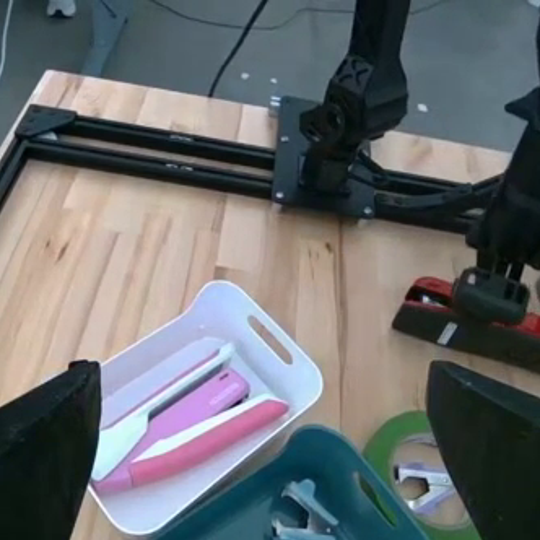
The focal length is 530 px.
Input: How far does the green tape roll located at (x=457, y=539) lie from the point of view of this shot? (Unit: metres) Digits only.
Output: 0.43
Input: Relative to my gripper, is the green tape roll located at (x=457, y=539) on the left or the right?
Output: right
Input: Find the gripper-frame vertical offset from the pointing axis to the green tape roll located at (x=457, y=539). (Unit: metres) Digits only. Use signs: + is up.
Output: -0.27
Input: What planar move lines the claw up with the pink stapler located at (x=212, y=417), no forward motion? (Unit: metres) Digits only. Use signs: + is right and up.
Output: -0.02, -0.19
Input: How far ahead of your fingertips is the pink stapler located at (x=212, y=417), counting only the way the gripper faces? (Unit: metres) Digits only.
Output: 0.29
